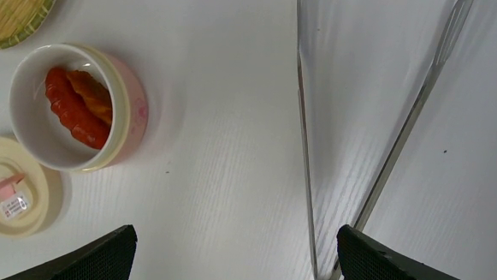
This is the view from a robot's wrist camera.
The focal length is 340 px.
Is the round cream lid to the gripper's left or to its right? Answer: Left.
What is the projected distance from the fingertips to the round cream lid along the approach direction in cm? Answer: 14.6 centimeters.
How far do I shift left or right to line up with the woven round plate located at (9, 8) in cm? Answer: Left by 22.6 centimeters.
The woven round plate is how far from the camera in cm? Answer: 32.8 centimeters.
